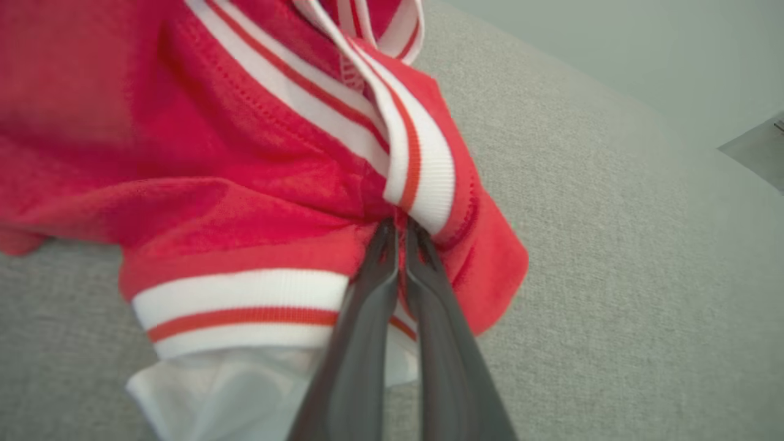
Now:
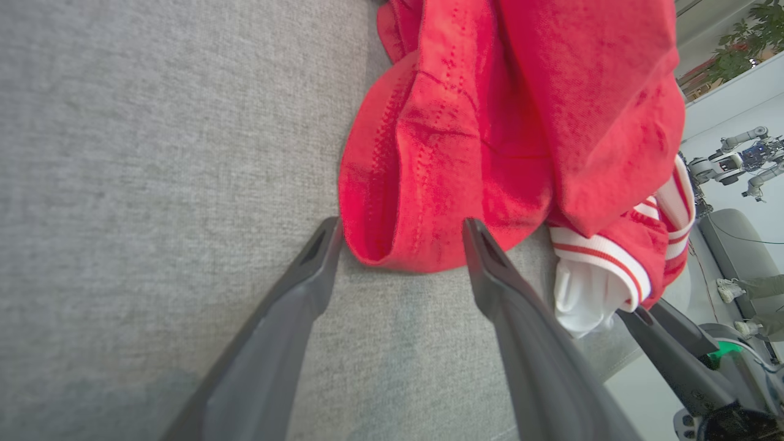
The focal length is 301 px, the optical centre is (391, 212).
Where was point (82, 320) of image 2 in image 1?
out of view
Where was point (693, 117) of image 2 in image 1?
out of view
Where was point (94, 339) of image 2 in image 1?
out of view
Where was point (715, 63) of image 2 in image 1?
out of view
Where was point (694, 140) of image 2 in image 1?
out of view
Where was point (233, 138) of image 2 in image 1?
[552, 424]
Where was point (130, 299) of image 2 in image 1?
out of view
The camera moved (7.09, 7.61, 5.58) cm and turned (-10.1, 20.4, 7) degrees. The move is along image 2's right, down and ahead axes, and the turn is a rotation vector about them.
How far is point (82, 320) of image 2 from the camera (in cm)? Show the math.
Same point in image 1: out of view, so can't triangulate
Depth by eye: about 6.1 cm
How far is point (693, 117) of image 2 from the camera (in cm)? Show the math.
Same point in image 1: out of view, so can't triangulate
Depth by eye: about 237.3 cm
